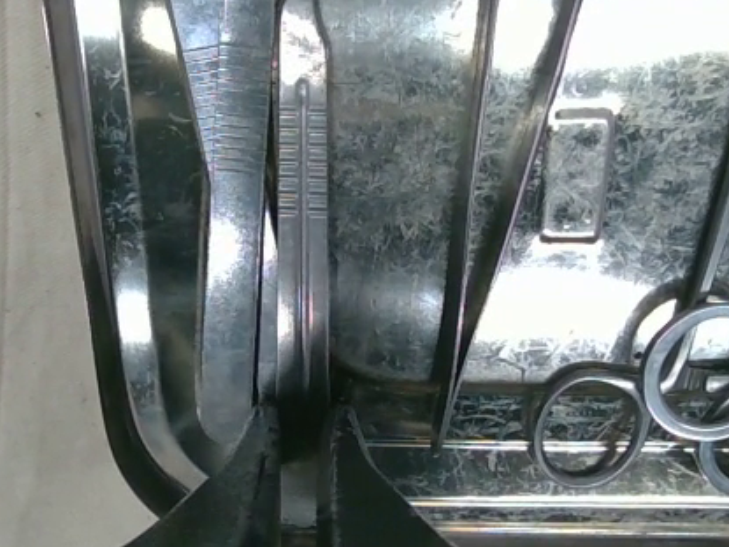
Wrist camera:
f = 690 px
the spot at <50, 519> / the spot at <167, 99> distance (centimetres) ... 10
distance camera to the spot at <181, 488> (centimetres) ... 15
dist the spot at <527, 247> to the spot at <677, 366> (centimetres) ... 4
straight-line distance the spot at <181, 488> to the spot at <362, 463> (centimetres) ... 6
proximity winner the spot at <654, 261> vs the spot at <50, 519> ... spot at <654, 261>
